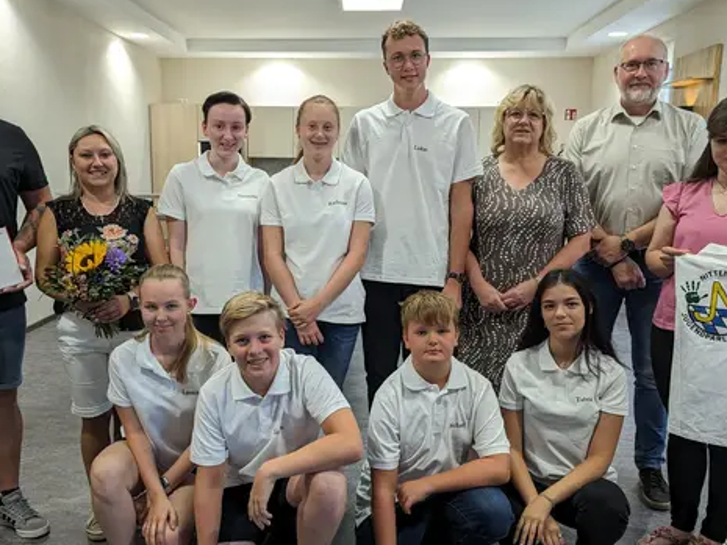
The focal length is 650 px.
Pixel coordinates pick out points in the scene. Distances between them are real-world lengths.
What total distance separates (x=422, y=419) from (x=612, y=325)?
114 cm

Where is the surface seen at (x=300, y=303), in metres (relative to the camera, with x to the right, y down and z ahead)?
(-0.21, 0.10, 2.15)

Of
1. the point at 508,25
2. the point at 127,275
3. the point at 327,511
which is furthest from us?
the point at 508,25

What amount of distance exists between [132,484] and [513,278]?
1.40m

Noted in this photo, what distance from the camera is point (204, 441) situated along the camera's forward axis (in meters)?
1.74

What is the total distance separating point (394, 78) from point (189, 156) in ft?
23.0

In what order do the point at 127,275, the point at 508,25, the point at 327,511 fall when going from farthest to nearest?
1. the point at 508,25
2. the point at 127,275
3. the point at 327,511

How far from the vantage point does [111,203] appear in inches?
85.9

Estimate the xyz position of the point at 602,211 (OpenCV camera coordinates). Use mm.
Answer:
(912, -233, 2545)

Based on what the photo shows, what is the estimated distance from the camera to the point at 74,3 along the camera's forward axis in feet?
19.4

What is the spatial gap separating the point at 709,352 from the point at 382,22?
6475mm

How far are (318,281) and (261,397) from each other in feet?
1.71

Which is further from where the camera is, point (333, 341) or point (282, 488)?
point (333, 341)

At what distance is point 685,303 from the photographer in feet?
6.74

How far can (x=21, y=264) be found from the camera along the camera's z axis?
2130mm

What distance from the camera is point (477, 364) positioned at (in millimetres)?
2338

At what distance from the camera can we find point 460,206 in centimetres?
230

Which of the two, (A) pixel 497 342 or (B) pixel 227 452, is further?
(A) pixel 497 342

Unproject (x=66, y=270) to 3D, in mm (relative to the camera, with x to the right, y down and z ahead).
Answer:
(-940, -5, 2018)

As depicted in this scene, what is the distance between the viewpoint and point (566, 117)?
9.52m

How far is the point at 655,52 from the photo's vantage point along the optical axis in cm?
243

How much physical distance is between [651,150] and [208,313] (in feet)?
5.65
